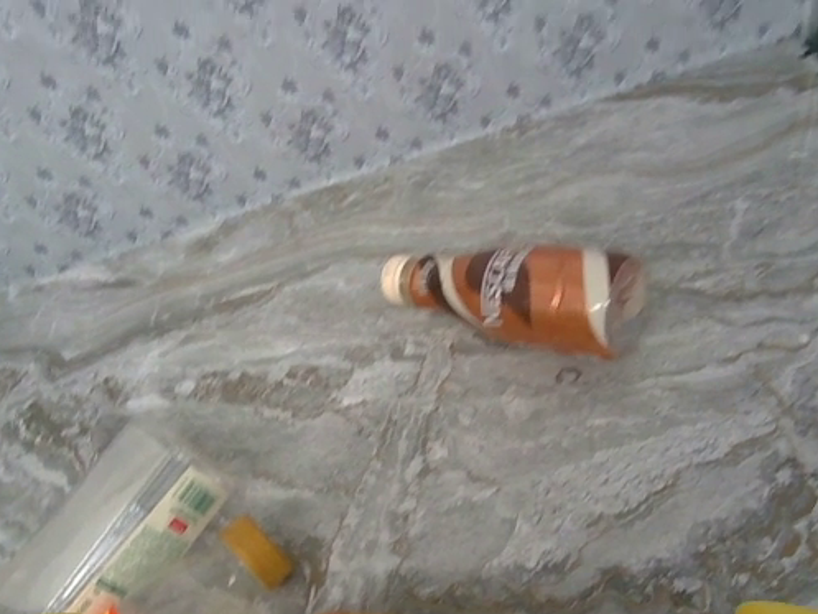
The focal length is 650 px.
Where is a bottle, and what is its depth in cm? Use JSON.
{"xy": [565, 300], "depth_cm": 32.8}
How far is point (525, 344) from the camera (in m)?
0.391
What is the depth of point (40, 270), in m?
0.634
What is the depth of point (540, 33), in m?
0.503
